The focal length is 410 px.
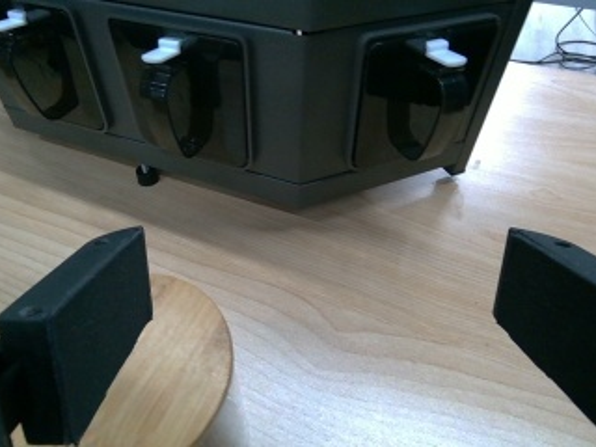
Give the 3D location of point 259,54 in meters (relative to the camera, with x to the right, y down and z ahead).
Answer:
(-0.019, -0.082, 0.196)

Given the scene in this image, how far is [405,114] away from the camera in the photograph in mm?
230

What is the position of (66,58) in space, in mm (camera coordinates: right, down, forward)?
(-143, -102, 244)

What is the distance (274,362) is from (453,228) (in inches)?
6.06

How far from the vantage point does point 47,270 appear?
0.818 feet

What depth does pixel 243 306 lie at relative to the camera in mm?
236

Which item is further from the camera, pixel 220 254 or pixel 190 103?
pixel 220 254

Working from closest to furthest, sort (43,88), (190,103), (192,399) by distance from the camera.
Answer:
(192,399)
(190,103)
(43,88)

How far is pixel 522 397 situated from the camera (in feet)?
0.678

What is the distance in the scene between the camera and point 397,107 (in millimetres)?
227

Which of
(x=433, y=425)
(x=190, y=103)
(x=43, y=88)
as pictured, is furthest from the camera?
(x=43, y=88)

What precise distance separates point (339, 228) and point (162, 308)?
0.535 feet

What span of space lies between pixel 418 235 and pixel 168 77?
18.3cm

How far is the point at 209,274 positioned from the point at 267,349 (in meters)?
0.061

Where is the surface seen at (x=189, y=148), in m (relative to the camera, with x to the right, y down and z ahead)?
(-0.064, -0.044, 0.234)

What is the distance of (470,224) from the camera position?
284 millimetres

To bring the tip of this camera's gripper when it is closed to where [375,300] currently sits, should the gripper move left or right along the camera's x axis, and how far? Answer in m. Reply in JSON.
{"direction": "right", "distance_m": 0.040}

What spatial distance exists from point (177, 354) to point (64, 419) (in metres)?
0.066

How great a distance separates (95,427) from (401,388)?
0.148 m

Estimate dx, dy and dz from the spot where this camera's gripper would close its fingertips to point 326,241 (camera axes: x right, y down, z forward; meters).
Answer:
(0.014, 0.005, 0.158)

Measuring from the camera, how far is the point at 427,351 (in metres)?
0.222

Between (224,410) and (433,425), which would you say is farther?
(433,425)

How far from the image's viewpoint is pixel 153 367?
0.123m

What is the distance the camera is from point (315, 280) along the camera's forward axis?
250mm

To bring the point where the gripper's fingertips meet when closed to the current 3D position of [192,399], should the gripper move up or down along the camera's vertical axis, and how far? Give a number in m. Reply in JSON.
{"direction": "down", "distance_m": 0.045}

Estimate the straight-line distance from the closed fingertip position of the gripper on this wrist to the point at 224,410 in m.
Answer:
0.057
